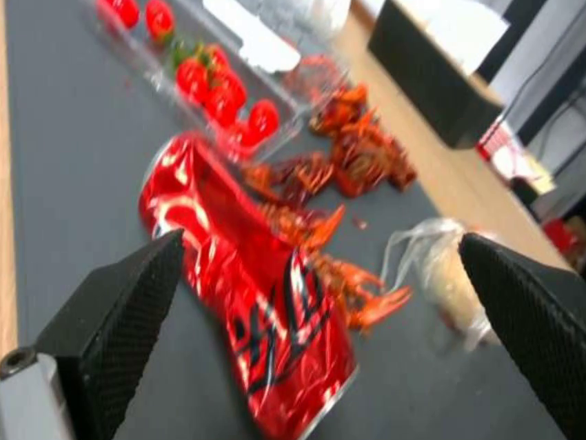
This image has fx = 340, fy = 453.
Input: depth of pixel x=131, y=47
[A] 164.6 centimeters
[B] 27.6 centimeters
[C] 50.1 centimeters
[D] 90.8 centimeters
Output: B
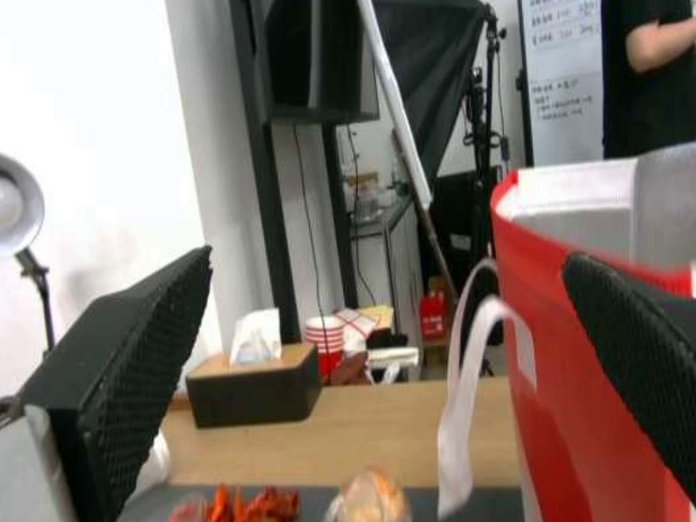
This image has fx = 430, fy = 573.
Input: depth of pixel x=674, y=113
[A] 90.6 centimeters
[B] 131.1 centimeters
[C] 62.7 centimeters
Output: B
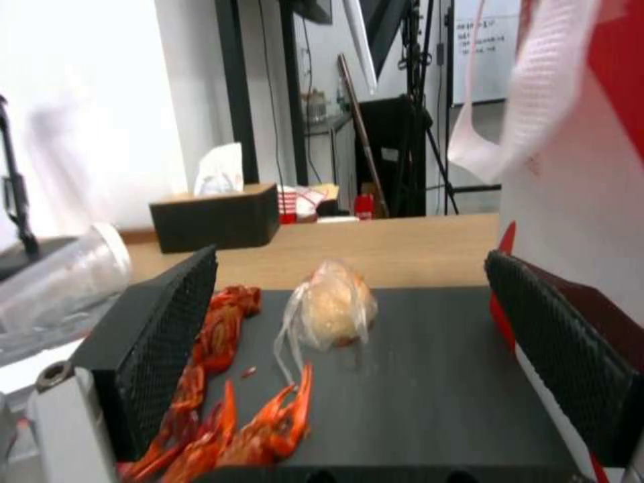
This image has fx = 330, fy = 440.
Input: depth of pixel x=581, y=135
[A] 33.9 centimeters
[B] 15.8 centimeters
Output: B
